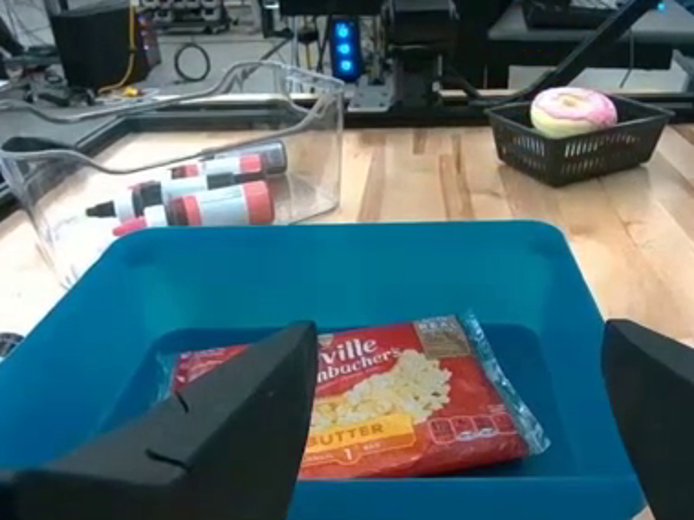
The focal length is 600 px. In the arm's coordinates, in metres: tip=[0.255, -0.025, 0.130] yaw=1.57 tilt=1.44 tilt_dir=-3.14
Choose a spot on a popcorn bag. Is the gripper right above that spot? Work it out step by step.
Popcorn bag: pixel (418, 414)
Spot straight below the gripper: below the picture
Gap right in the picture ≈ -0.011 m
Gap up in the picture ≈ 0.119 m
Picture right, in the arm's axes = (cos(yaw), sin(yaw)) = (cos(1.57), sin(1.57)) = (0.001, 1.000)
Picture up, in the arm's axes = (-sin(yaw), cos(yaw)) = (-1.000, 0.001)
Move = gap right * picture right + gap up * picture up = -0.011 * (0.001, 1.000) + 0.119 * (-1.000, 0.001) = (-0.119, -0.011) m
Target = tip + move = (0.255, -0.025) + (-0.119, -0.011) = (0.136, -0.036) m
Distance to move = sqrt((-0.119)^2 + (-0.011)^2) = 0.120 m
Lined up (within 0.02 m)? 0.120 >= 0.02, so no
